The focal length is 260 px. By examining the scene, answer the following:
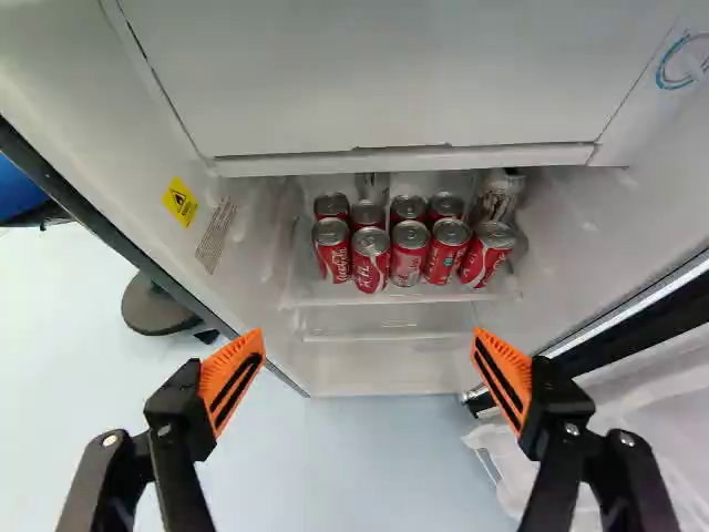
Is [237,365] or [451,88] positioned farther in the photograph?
[451,88]

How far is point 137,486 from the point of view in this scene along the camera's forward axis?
0.104m

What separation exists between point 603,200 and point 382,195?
34.0 cm

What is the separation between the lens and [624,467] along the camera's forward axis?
0.089 m

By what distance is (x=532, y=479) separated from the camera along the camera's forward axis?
1.900 feet

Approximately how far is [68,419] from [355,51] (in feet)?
3.485

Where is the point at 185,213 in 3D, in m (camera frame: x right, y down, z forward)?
(-0.147, -0.052, 0.213)

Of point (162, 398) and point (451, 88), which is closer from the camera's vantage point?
point (162, 398)

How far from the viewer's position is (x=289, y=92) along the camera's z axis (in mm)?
178

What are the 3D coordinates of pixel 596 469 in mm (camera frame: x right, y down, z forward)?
(92, 77, 102)

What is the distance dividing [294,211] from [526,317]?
44.9 cm

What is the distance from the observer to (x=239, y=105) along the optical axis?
0.601ft

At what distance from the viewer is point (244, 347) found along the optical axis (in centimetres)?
15.5

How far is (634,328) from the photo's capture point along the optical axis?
0.815ft

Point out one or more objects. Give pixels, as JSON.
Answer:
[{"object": "clear shelf", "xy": [399, 293]}]

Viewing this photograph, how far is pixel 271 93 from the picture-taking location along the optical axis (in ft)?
0.583

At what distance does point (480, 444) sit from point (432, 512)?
18.0cm

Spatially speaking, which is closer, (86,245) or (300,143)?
(300,143)
